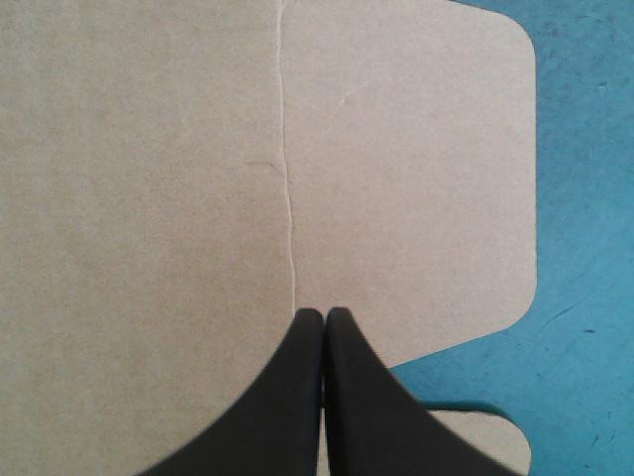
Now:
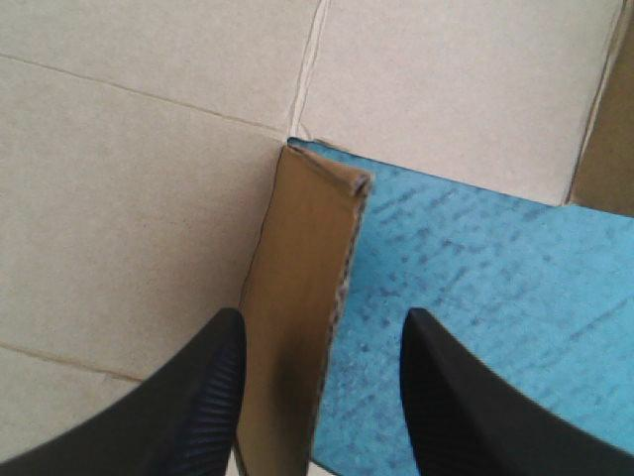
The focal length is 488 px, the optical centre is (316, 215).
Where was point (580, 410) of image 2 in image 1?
out of view
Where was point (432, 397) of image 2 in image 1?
on the gripper
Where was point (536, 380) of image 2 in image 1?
out of view
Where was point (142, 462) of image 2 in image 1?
on the gripper
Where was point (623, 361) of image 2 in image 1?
out of view
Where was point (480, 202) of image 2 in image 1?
out of view
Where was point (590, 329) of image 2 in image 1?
out of view
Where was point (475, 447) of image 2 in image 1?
on the gripper
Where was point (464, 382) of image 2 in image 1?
on the gripper
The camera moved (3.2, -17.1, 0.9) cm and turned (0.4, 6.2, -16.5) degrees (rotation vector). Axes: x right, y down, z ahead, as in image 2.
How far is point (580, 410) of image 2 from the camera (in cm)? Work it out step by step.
In image 1: out of view, so can't triangulate
Estimated depth ≈ 18.6 cm
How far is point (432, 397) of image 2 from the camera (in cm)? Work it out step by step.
In image 1: it moves with the camera, so can't triangulate
Estimated depth ≈ 9.5 cm
